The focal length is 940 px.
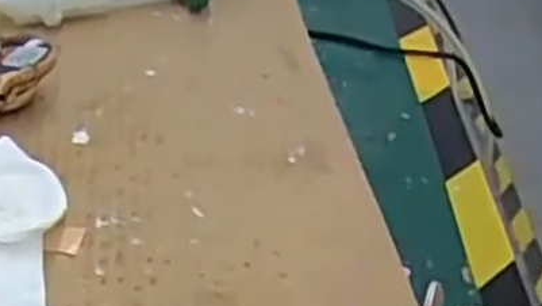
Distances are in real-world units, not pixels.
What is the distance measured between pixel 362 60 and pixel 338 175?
13.6 centimetres

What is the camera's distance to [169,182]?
0.416 metres

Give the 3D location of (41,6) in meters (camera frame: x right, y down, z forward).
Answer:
(-0.131, -0.083, 0.530)

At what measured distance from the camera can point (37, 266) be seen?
354 millimetres

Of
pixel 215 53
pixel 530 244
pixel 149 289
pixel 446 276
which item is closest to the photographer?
pixel 149 289

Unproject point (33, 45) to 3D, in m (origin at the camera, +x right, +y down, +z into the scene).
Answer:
(-0.117, -0.053, 0.458)

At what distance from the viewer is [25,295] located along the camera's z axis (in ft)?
1.116

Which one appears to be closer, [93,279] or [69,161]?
[93,279]

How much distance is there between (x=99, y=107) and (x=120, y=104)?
0.011m

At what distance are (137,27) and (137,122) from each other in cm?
10.7

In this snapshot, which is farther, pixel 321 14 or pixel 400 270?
pixel 321 14

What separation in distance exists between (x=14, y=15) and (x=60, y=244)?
0.668 feet

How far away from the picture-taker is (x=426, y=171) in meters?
0.459

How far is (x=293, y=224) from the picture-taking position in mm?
399

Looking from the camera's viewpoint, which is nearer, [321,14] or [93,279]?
[93,279]

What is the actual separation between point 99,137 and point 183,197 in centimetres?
6.1

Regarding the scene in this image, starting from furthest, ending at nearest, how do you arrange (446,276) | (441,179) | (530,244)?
(530,244) → (441,179) → (446,276)

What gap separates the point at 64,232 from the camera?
0.377 metres

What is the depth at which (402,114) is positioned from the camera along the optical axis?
0.503m

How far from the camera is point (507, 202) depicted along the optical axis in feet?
5.566

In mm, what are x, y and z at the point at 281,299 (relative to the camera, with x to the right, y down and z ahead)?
(4, 56, 360)

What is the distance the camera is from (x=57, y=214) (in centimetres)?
37.3
